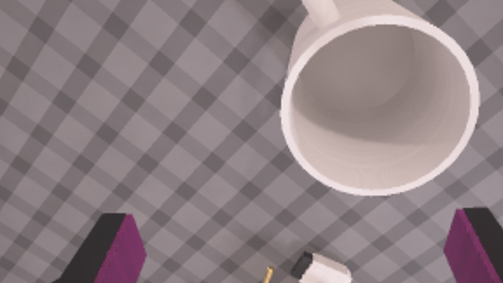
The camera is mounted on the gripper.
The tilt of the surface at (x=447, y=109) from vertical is 0 deg.
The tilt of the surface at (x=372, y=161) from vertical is 0 deg.
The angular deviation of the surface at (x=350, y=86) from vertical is 90 deg.
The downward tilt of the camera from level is 61 deg.
